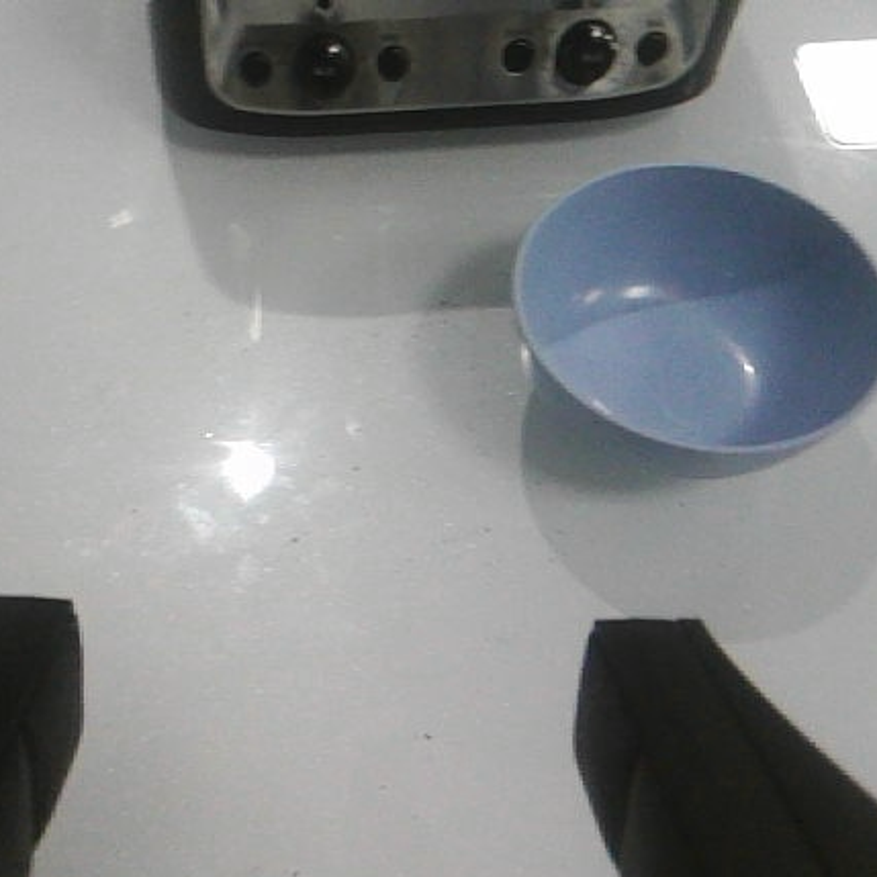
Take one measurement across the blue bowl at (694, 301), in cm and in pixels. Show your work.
Real span ≈ 13.0 cm
Opposite edges: (552, 208), (855, 410)
Span in pixels = √((855 - 552)² + (410 - 208)²) = 364 px
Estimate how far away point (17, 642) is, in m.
0.101
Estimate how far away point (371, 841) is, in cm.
31.8
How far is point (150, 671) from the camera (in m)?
0.347
